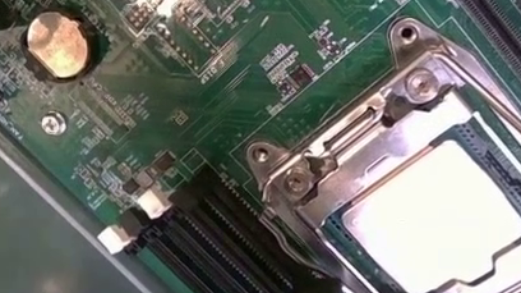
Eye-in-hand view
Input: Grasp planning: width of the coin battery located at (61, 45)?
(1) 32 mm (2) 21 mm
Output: (2)
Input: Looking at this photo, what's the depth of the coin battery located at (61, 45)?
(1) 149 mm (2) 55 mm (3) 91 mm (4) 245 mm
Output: (1)
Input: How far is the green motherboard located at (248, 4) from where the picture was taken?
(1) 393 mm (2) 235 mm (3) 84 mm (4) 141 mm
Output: (4)
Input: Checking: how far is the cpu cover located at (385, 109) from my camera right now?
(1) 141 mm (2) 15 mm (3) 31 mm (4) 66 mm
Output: (1)
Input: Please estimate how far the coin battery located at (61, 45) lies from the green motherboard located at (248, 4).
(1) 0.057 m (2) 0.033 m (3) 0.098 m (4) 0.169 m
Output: (1)
